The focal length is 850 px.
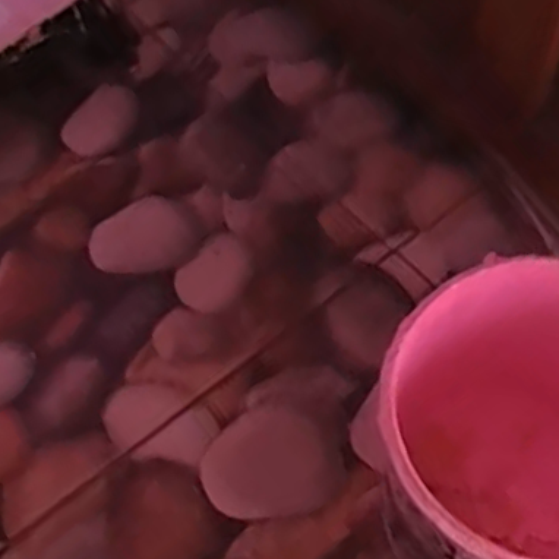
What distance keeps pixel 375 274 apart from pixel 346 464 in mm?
166

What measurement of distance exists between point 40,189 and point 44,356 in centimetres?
17.2

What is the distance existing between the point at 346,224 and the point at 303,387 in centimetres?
15.4

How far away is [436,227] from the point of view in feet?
2.364

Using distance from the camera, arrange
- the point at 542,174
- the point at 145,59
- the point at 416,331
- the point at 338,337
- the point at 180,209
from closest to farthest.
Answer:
the point at 416,331 → the point at 542,174 → the point at 338,337 → the point at 180,209 → the point at 145,59

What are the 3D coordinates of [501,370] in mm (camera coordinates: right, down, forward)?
(153, 63, 578)

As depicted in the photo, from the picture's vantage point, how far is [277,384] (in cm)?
65.9

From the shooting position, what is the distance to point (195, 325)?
693mm

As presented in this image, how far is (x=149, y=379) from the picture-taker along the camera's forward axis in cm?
67.6

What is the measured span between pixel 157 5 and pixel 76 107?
5.63 inches

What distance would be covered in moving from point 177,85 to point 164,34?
0.189 ft

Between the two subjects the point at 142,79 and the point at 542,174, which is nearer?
the point at 542,174

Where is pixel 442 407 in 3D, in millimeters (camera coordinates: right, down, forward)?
(116, 91, 597)

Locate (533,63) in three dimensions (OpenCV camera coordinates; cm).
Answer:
(16.3, -13.8, 54.7)

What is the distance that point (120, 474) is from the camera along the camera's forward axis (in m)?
0.636

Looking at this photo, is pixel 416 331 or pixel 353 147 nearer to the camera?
pixel 416 331

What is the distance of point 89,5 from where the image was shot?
0.804 metres

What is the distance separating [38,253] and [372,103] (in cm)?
32.4

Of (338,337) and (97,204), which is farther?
(97,204)

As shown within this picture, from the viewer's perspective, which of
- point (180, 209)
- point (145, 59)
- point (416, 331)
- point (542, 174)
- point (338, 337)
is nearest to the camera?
point (416, 331)

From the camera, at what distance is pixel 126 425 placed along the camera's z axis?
0.653 meters

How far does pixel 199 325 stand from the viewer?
692mm

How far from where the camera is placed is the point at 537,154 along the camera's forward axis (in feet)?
1.938
